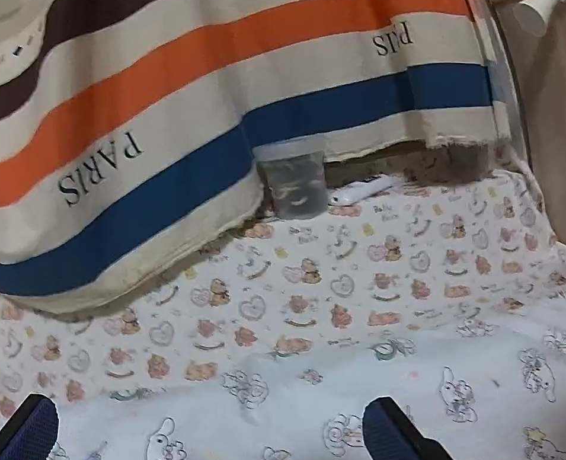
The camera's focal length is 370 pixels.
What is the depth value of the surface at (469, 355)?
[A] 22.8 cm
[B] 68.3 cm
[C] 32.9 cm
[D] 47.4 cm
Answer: C
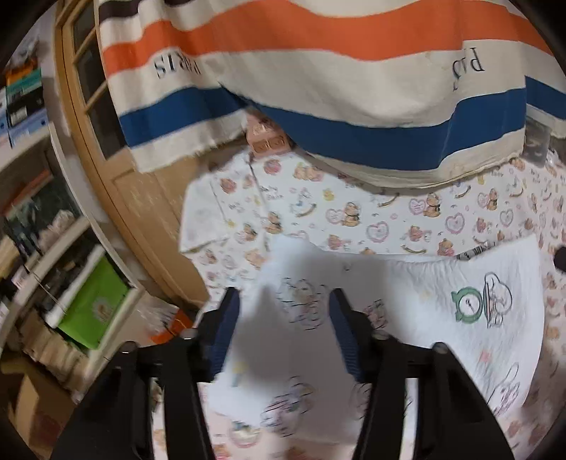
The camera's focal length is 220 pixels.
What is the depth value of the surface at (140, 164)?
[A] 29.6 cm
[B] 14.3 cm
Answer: A
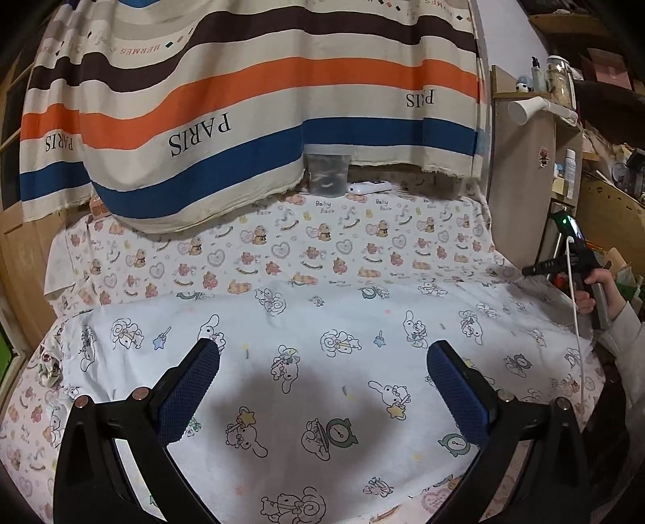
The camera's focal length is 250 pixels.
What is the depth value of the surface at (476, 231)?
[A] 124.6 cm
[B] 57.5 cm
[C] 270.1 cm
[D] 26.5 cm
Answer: B
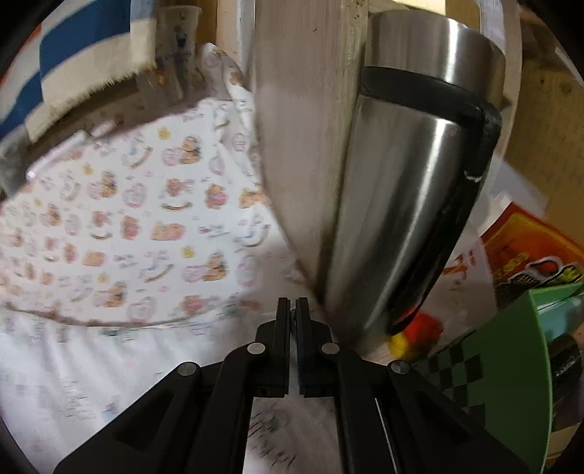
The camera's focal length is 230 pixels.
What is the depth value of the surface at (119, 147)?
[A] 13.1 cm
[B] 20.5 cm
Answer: B
